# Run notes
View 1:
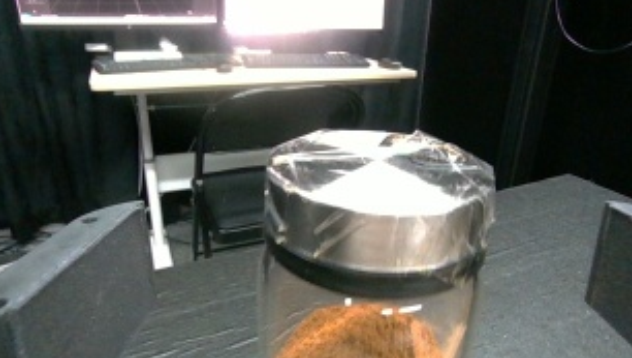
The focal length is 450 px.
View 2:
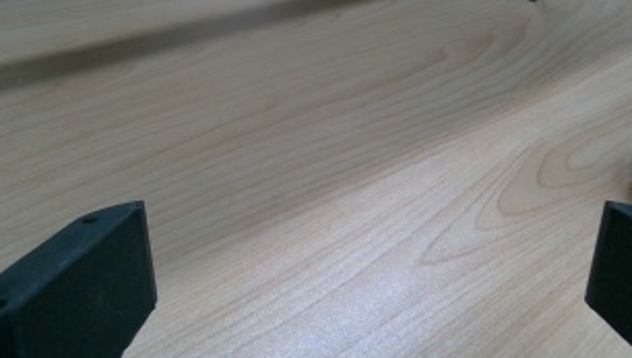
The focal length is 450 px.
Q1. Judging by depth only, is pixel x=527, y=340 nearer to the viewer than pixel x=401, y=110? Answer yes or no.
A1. yes

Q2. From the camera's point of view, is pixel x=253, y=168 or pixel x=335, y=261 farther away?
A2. pixel x=253, y=168

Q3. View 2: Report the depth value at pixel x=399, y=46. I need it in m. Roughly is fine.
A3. roughly 0.3m

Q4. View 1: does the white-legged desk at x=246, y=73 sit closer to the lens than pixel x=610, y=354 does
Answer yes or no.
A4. no

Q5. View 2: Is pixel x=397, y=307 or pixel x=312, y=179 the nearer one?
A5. pixel x=397, y=307

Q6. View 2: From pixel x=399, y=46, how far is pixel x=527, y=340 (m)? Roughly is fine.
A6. roughly 0.2m

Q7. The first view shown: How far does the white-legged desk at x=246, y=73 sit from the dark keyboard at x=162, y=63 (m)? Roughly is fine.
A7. roughly 0.3m

